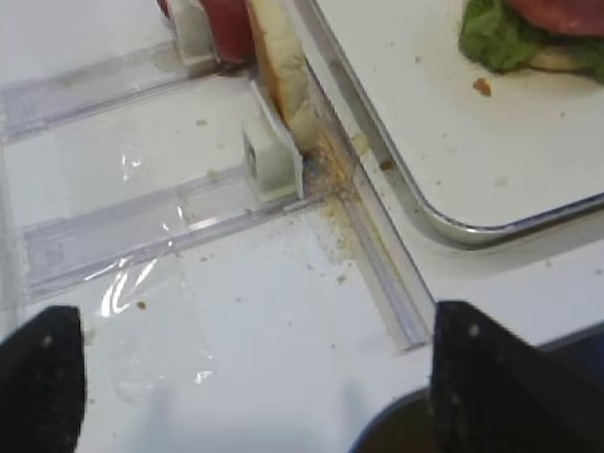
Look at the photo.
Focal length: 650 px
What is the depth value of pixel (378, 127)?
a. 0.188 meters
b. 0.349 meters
b.
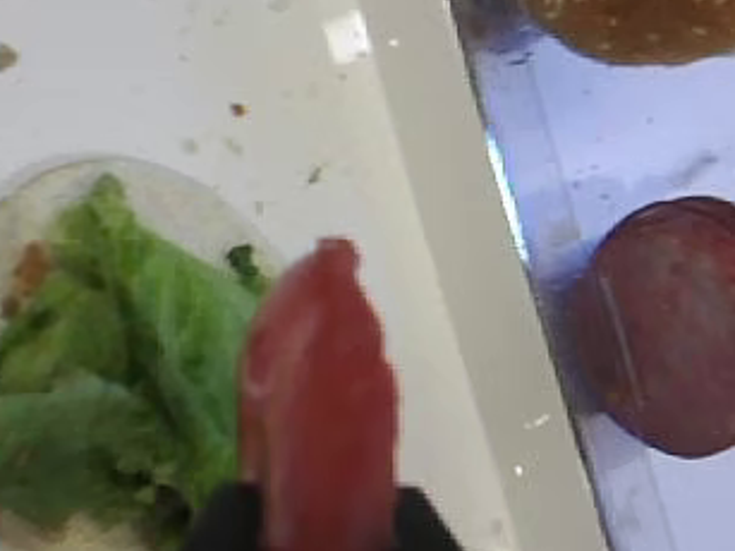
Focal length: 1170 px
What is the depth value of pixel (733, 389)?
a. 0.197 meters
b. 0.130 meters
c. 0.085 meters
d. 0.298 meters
d.
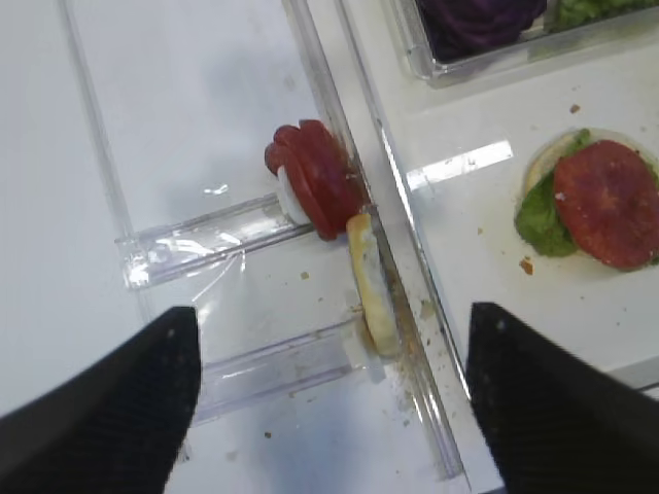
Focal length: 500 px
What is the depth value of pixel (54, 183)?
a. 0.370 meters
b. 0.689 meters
a.
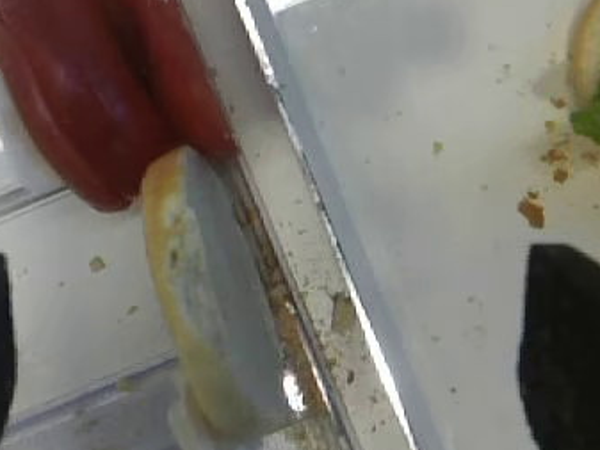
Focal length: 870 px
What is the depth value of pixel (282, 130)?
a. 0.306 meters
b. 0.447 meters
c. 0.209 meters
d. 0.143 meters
a.
